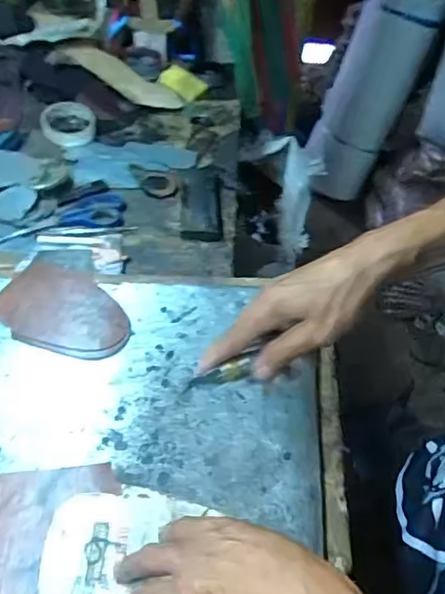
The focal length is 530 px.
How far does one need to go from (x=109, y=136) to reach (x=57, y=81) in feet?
0.524

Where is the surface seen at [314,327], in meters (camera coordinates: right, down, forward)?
(0.067, 0.022, 0.383)

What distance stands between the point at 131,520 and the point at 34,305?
0.872 ft

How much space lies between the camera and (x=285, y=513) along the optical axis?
16.87 inches

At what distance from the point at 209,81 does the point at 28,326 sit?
719 millimetres

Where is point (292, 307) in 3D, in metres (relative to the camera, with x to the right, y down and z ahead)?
(0.051, 0.008, 0.388)

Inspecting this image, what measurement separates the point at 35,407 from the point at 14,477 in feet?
0.226

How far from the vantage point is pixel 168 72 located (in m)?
1.056

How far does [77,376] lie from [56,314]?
0.085 metres

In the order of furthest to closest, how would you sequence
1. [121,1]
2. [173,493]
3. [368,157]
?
[368,157] > [121,1] > [173,493]

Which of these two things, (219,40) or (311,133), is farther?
(311,133)

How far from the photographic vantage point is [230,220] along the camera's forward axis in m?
0.758

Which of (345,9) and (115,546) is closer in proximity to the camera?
(115,546)

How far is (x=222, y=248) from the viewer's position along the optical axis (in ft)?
2.296

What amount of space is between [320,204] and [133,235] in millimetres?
1461

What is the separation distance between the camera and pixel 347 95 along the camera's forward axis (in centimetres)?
222.2

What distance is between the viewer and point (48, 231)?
2.321 feet

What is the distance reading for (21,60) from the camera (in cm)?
95.9

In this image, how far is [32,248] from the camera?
690 mm

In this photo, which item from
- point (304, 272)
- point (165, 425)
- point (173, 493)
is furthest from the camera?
point (165, 425)

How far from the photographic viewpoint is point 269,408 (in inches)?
19.45

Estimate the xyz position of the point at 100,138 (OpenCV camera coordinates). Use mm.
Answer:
(-207, -270, 919)

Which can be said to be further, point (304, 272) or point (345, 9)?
point (345, 9)
